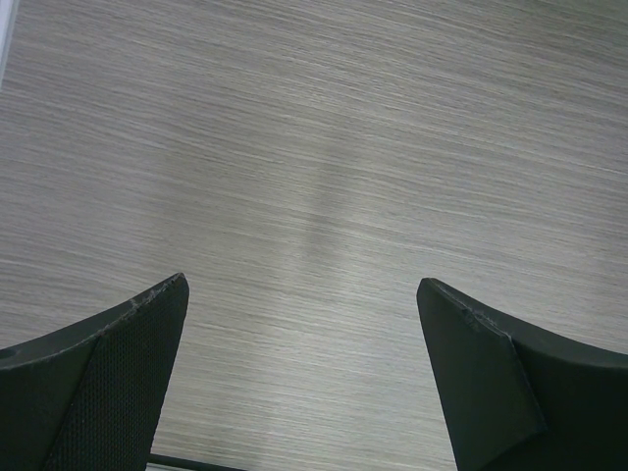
Q: please estimate depth for pixel (449,119)
A: Roughly 338 mm.
Q: camera to pixel (114,407) distance pls
A: It's roughly 93 mm from the lens.
Q: need distance pixel (114,407) to pixel (320,362)
A: My estimate is 257 mm.
Q: Depth reading at pixel (320,362)?
A: Close to 335 mm.
Q: If I'm looking through this camera, how far away is pixel (290,98)?
A: About 328 mm.
Q: Quick one: depth of pixel (267,131)?
A: It's 327 mm away.
